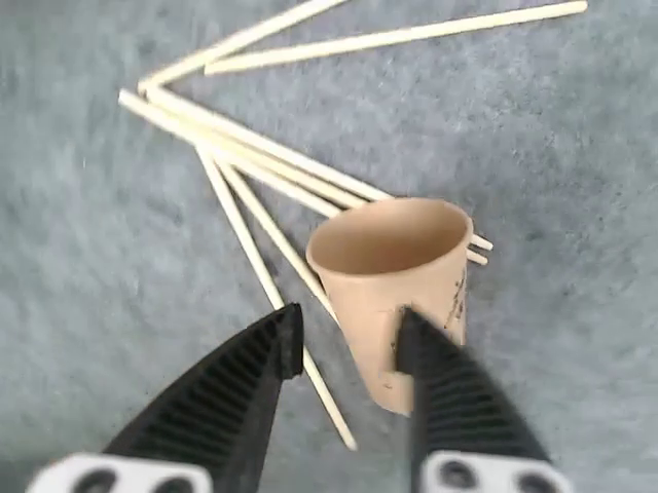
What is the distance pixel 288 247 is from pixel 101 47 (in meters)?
0.132

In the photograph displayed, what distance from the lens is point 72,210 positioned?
238 millimetres

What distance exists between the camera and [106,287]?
0.248m

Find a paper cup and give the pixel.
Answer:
[397, 273]

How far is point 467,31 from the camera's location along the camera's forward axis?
24.0 cm

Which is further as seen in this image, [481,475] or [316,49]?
[316,49]

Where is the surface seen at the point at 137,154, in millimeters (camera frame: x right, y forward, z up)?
(-94, 236, 44)

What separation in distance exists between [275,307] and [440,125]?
133mm

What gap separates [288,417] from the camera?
0.276 metres

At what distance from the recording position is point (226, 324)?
0.850ft

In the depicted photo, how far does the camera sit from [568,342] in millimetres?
289

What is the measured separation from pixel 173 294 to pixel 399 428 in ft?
0.516

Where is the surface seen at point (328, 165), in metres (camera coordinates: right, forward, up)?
(0.002, 0.247, 0.041)

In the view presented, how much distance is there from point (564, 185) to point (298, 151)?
0.498 ft

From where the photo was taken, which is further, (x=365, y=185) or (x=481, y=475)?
(x=365, y=185)

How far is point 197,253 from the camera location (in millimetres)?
250

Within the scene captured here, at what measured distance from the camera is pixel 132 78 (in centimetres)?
22.7
